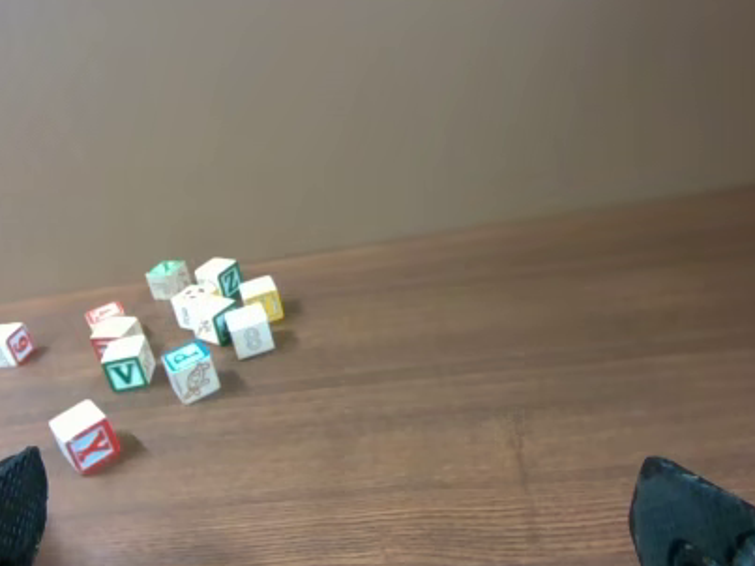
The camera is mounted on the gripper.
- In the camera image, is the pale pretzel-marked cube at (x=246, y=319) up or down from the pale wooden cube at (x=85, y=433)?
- up
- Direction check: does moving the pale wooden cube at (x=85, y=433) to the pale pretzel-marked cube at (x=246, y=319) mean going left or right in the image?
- right
